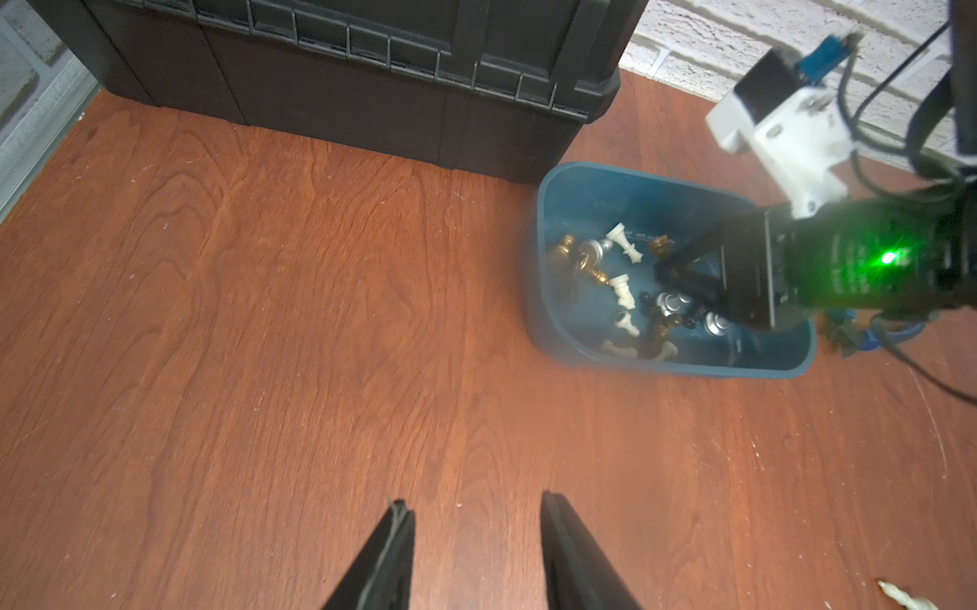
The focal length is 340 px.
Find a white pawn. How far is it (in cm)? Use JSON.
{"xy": [615, 234], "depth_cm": 34.2}
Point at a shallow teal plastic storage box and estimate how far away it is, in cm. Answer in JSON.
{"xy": [592, 195], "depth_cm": 32.2}
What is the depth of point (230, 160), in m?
0.292
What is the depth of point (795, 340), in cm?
29.3
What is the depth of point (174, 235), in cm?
26.3
